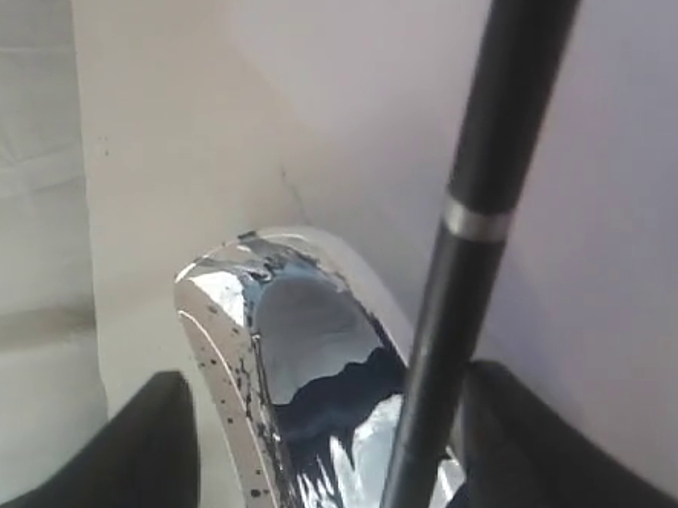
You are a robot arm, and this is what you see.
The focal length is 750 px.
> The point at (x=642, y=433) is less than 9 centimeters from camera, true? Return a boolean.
False
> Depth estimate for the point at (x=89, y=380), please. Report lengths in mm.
Approximately 1599 millimeters
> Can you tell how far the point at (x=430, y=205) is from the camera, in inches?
Approximately 7.7 inches
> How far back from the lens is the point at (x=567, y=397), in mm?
Approximately 168 millimeters
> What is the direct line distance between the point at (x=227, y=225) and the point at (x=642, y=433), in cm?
Approximately 25.0 centimeters
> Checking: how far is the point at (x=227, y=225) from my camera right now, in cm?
Approximately 36.9 centimeters
